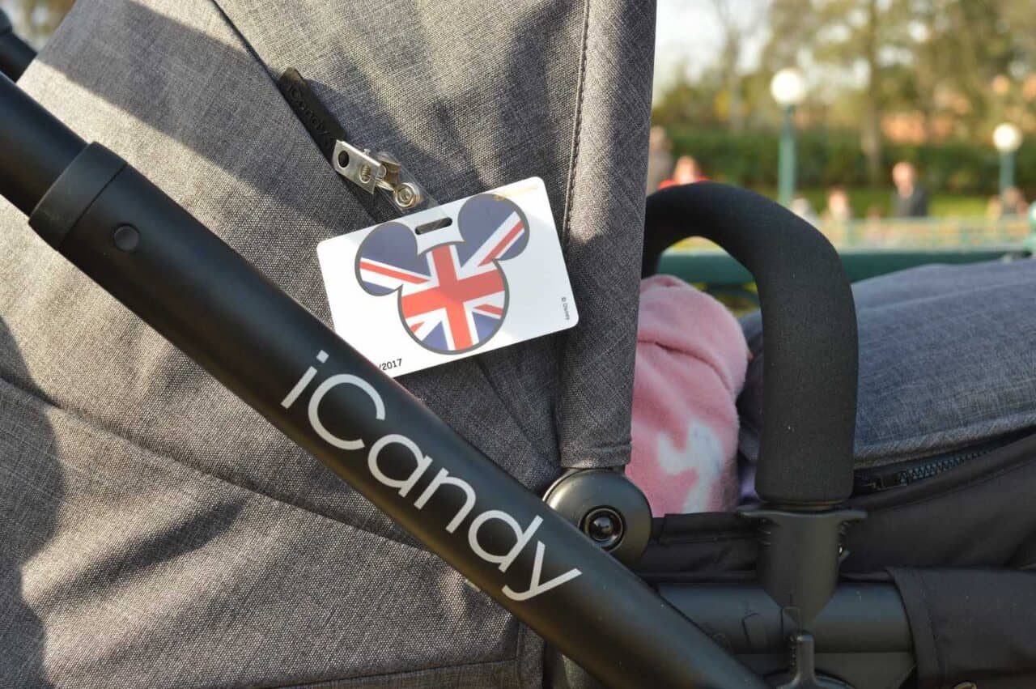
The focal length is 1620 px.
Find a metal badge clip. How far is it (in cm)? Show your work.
Position in the image: (377, 174)
Edge pixels: (335, 149), (425, 200)
Size in pixels = sqrt((425 - 335)^2 + (200 - 149)^2) = 103 px
Actual size: about 3.7 cm
Depth = focal length * actual size / size in pixels = 1620 * 3.7 / 103 = 58.2 cm
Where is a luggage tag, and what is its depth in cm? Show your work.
Position in the image: (450, 281)
Edge pixels: (332, 308), (559, 254)
Size in pixels = sqrt((559 - 332)^2 + (308 - 254)^2) = 233 px
Actual size: about 8.4 cm
Depth = focal length * actual size / size in pixels = 1620 * 8.4 / 233 = 58.4 cm
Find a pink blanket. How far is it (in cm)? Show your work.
Position in the image: (686, 398)
Edge pixels: (684, 282), (688, 512)
Size in pixels = sqrt((688 - 684)^2 + (512 - 282)^2) = 230 px
Actual size: about 9.4 cm
Depth = focal length * actual size / size in pixels = 1620 * 9.4 / 230 = 66.2 cm
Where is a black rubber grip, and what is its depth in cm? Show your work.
Position in the image: (787, 329)
Edge pixels: (724, 185), (842, 499)
Size in pixels = sqrt((842 - 724)^2 + (499 - 185)^2) = 335 px
Actual size: about 12.2 cm
Depth = focal length * actual size / size in pixels = 1620 * 12.2 / 335 = 59.0 cm
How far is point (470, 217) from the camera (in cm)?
58.3
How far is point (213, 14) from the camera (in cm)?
59.5
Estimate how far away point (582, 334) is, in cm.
58.8
